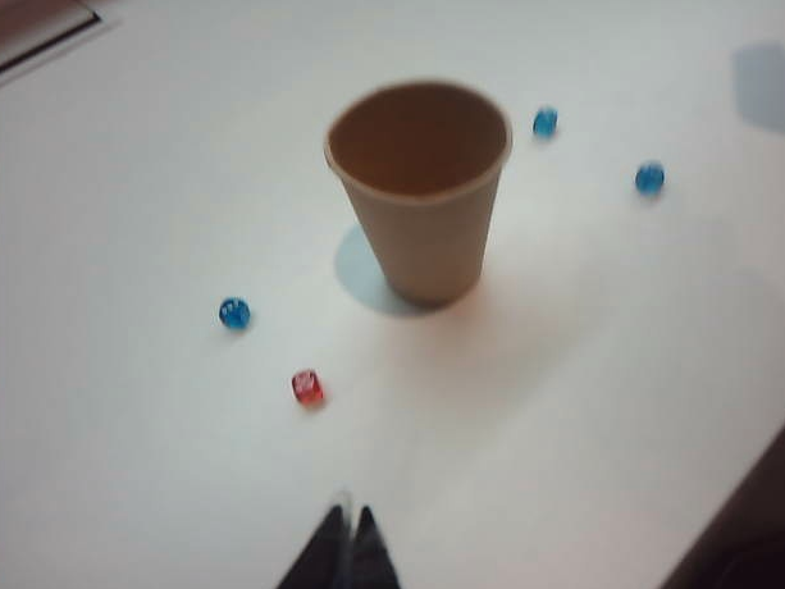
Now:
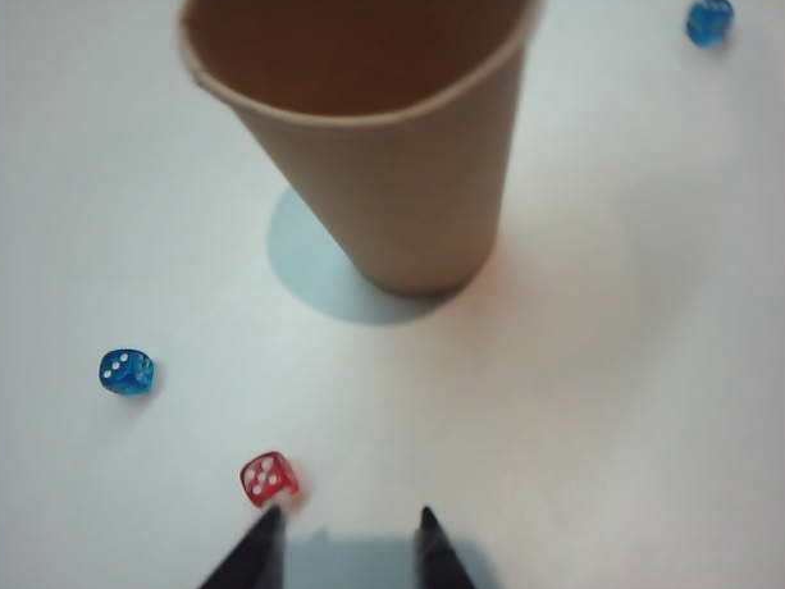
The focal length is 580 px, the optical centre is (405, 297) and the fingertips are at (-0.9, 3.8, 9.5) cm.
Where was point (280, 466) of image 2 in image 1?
[316, 378]
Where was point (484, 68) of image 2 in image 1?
[475, 183]
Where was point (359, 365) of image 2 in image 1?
[377, 337]
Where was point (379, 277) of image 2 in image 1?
[401, 289]
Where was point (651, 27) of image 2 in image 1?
[612, 175]
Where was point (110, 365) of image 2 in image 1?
[227, 306]
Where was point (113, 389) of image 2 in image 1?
[224, 322]
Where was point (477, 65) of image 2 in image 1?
[471, 179]
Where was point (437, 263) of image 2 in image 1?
[435, 283]
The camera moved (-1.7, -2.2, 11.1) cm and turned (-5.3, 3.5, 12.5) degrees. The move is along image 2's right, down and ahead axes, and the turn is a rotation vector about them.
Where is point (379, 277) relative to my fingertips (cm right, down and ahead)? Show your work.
In image 1: (401, 289)
Lens distortion: small
Corrected for the turn = (401, 289) rotated by (5.3, -3.5, -12.5) degrees = (358, 240)
Disparity in y = 240 - 277 = -37 px
Pixels from centre = 240 - 297 = -57 px
Depth = (focal length * move down - pixels from centre * move ahead) / disparity = (580 * (-2.2) - (-57) * 11.1) / (-37) = (-1276 - (-632.7)) / (-37) = -643.3 / (-37) = 17.4 cm
Right of the camera = (x - centre x) * depth / focal length = (379 - 405) * 17.4 / 580 = -0.8 cm
Down from the camera = (y - centre y) * depth / focal length = (277 - 297) * 17.4 / 580 = -0.6 cm
From the fingertips = (right, down, depth) - fingertips = (-0.8, -0.6, 17.4) - (-0.9, 3.8, 9.5) = (0.1, -4.4, 7.9) cm
Would closing now pinch that exact spot? no
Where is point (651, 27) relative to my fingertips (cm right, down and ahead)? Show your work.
In image 1: (612, 175)
Lens distortion: small
Corrected for the turn = (612, 175) rotated by (5.3, -3.5, -12.5) degrees = (541, 82)
Disparity in x = 541 - 651 = -110 px
Pixels from centre = 541 - 405 = 136 px
Depth = (focal length * move right - pixels from centre * move ahead) / disparity = (580 * (-1.7) - 136 * 11.1) / (-110) = (-986 - 1509.6) / (-110) = -2495.6 / (-110) = 22.7 cm
Right of the camera = (x - centre x) * depth / focal length = (651 - 405) * 22.7 / 580 = 9.6 cm
Down from the camera = (y - centre y) * depth / focal length = (27 - 297) * 22.7 / 580 = -10.6 cm
From the fingertips = (right, down, depth) - fingertips = (9.6, -10.6, 22.7) - (-0.9, 3.8, 9.5) = (10.5, -14.4, 13.2) cm
Would closing now pinch that exact spot? no
